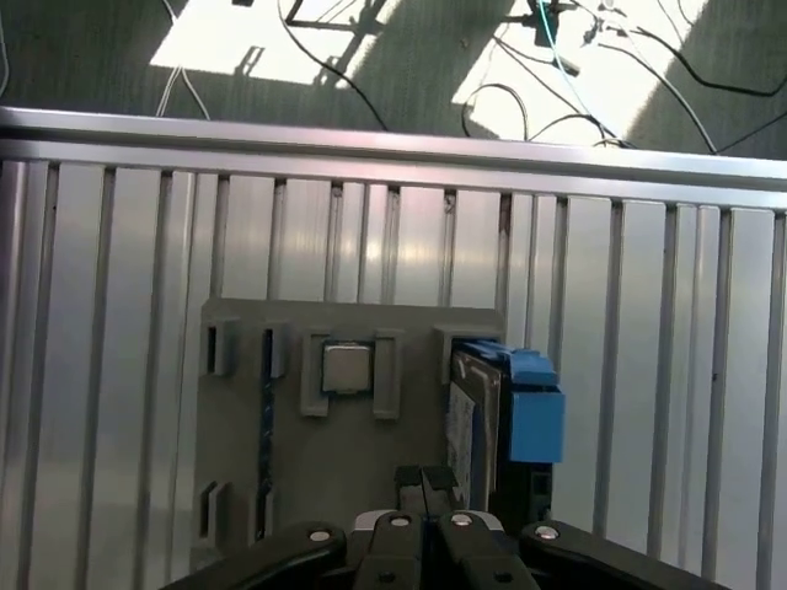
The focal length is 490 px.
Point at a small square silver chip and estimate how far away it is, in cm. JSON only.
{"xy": [347, 365], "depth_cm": 32.2}
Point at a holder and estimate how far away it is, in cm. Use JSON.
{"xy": [246, 473], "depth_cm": 32.7}
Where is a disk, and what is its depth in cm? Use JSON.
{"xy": [483, 413], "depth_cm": 20.5}
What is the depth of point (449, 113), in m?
1.20
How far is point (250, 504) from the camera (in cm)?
31.9
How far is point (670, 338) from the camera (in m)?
0.35
